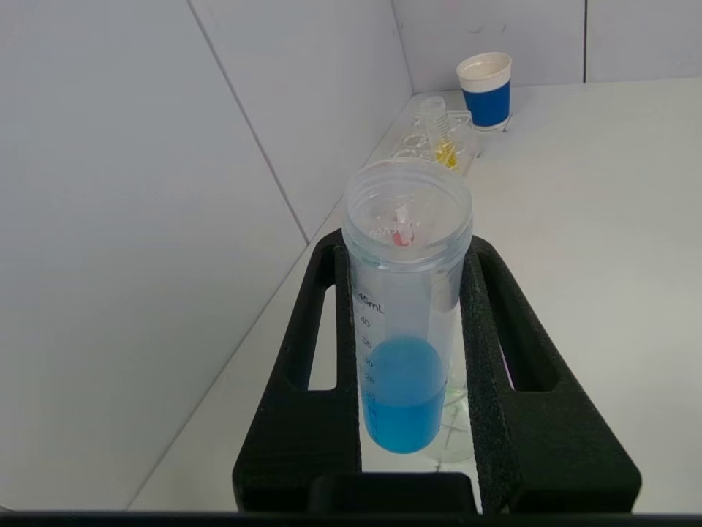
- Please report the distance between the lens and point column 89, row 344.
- 394 mm
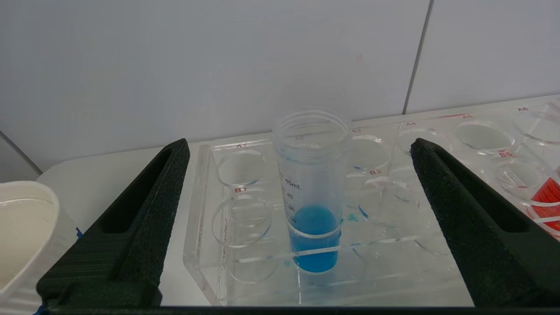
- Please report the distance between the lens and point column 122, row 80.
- 254 mm
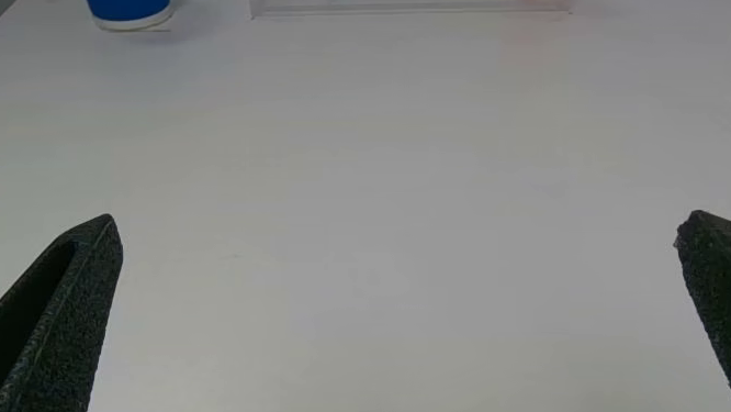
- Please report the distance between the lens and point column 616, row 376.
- 266 mm
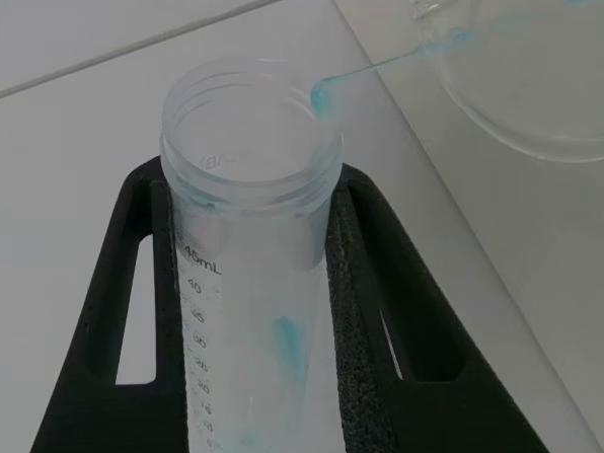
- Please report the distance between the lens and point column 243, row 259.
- 118 mm
